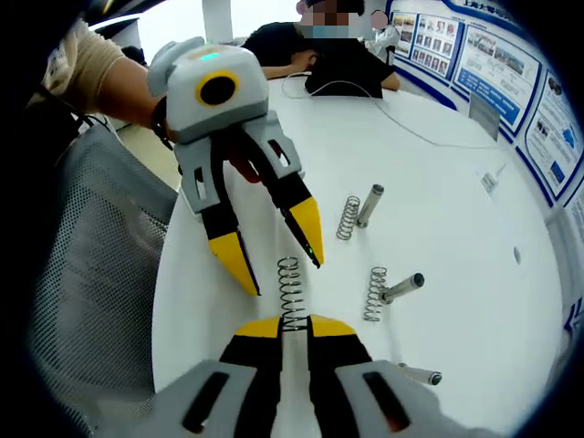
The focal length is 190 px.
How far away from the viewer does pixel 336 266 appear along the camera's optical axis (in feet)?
0.59

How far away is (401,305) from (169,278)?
0.788 ft

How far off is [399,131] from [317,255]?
1.175ft

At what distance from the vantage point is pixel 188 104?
0.293 ft

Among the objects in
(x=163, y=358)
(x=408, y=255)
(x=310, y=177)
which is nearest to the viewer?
(x=163, y=358)

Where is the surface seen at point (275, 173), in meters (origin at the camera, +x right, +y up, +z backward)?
(-0.015, 0.036, -0.133)

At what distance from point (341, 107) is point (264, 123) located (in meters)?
0.33

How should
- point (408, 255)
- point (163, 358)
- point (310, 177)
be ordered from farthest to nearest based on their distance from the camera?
1. point (310, 177)
2. point (408, 255)
3. point (163, 358)

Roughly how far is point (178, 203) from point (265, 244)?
0.448ft

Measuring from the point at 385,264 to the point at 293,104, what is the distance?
0.38 m

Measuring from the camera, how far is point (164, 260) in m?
0.18

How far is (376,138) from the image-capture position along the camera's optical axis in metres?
0.31

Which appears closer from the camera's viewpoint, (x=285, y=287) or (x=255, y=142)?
(x=255, y=142)

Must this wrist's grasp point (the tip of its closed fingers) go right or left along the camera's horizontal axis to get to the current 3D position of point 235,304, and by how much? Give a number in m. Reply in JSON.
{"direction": "left", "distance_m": 0.059}

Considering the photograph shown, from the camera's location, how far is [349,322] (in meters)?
0.15

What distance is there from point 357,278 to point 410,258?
70 millimetres

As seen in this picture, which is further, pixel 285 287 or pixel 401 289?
pixel 285 287

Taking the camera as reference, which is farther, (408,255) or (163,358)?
(408,255)

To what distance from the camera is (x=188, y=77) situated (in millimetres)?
72

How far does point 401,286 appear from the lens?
0.13m

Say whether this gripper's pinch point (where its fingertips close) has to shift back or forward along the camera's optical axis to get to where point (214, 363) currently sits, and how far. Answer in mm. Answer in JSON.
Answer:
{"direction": "back", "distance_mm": 74}

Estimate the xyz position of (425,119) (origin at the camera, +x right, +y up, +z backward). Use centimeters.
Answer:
(36.8, 29.8, -39.4)

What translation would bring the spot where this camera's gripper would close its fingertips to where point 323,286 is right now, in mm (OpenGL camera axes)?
(21, 5, -45)

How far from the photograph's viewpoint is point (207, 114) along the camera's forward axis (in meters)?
0.11

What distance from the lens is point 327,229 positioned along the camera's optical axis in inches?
7.98

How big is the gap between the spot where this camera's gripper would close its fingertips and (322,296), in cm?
4.5

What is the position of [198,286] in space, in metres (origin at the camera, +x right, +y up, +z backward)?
(-0.096, -0.061, -0.165)
